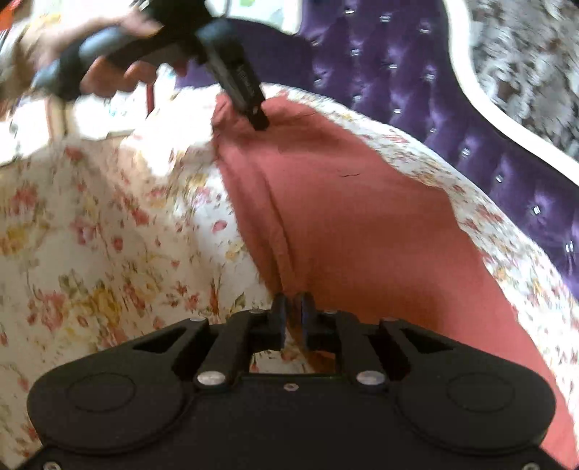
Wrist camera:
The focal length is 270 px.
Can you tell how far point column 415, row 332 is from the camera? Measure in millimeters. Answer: 75 millimeters.
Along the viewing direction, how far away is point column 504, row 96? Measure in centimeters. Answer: 39.4 centimeters.
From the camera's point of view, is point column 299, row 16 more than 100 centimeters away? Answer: No.
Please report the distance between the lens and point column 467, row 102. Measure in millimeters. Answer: 432 millimeters.
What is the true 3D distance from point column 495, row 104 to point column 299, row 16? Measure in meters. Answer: 0.544 meters.
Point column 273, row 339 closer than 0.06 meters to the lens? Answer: No.
